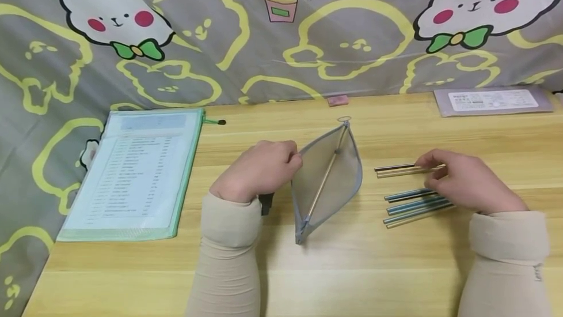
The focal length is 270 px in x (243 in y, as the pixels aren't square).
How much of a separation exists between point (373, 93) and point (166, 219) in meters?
0.520

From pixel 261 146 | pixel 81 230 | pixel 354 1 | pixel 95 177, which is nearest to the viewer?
pixel 261 146

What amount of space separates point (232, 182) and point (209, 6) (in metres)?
0.326

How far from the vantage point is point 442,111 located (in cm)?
55.4

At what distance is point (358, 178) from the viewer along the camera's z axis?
40.3 centimetres

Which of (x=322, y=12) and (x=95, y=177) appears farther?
(x=95, y=177)

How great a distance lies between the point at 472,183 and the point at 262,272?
0.344 metres

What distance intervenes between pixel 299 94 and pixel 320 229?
34.0 centimetres

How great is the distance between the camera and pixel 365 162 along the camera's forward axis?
0.512 metres

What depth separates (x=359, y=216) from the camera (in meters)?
0.463

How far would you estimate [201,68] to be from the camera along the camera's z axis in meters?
0.555

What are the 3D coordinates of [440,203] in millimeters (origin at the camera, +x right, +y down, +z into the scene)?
(276, 86, 448)

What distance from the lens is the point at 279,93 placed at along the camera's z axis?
2.031 feet

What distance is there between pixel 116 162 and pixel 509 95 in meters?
0.856

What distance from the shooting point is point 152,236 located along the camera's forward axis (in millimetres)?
493

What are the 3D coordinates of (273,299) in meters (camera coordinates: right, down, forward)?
(-0.012, 0.242, 0.410)

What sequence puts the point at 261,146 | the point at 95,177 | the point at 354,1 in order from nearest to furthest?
the point at 261,146 < the point at 354,1 < the point at 95,177

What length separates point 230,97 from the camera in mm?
630

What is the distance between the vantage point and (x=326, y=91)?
0.603 meters

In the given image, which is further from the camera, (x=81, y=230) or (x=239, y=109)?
(x=239, y=109)

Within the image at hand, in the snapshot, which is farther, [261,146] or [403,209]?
[403,209]

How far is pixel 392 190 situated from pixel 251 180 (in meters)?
0.287

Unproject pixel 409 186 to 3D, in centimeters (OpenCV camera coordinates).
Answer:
(23.4, 5.7, 47.8)
